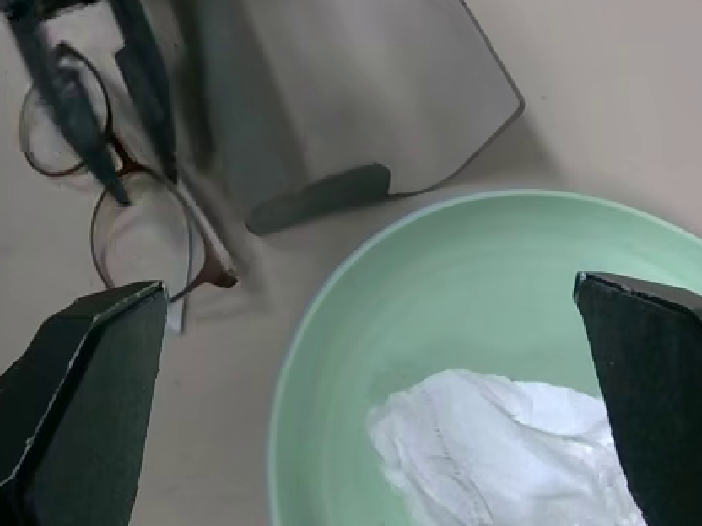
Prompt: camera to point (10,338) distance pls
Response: 20.9 cm

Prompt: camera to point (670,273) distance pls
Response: 25.0 cm

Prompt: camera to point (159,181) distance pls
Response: 23.5 cm

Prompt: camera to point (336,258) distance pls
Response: 23.6 cm

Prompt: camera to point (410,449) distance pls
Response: 19.9 cm

